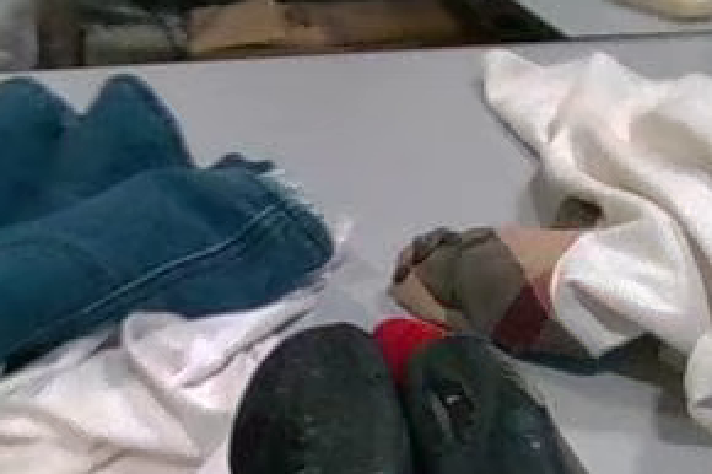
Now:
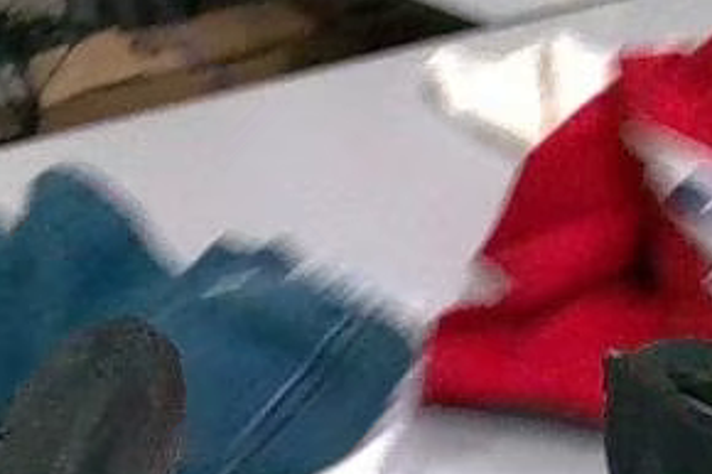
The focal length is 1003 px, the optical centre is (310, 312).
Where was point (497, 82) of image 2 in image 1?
[533, 85]
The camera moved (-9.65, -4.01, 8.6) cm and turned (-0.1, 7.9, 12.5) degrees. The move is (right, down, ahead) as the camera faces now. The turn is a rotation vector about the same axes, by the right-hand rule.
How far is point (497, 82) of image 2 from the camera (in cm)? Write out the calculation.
Match in image 1: (533, 85)
Lens distortion: small
Without the rotation = (533, 85) rotated by (0.1, -7.9, -12.5) degrees = (339, 60)
Parallax in x = 339 - 497 = -158 px
Pixels from centre = 339 - 310 = 29 px
Depth = (focal length * move right - pixels from centre * move ahead) / parallax = (1003 * (-9.65) - 29 * 8.6) / (-158) = (-9678.95 - 249.4) / (-158) = -9928.35 / (-158) = 62.8 cm
